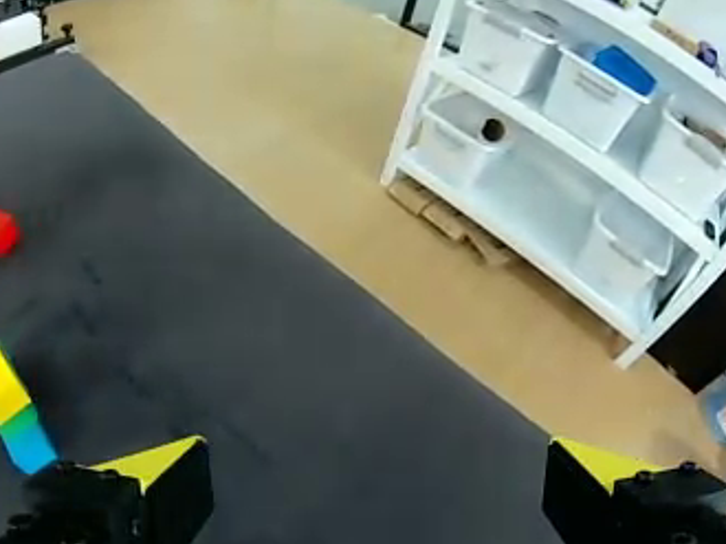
Q: distance camera the surface at (590,23)
Measure in centimeters. Roughly is fine. Spell it out.
A: One hundred thirty-two centimetres
Q: i need the depth for the surface at (97,12)
Measure in centimeters. Roughly is fine. Spell it out.
A: Two hundred thirty-three centimetres
Q: Say which is more distant from the camera: the surface at (201,296) or the surface at (89,148).
A: The surface at (89,148)
Q: Does the gap between the lens and the surface at (361,131) exceed 100 centimetres? Return a boolean.
A: True
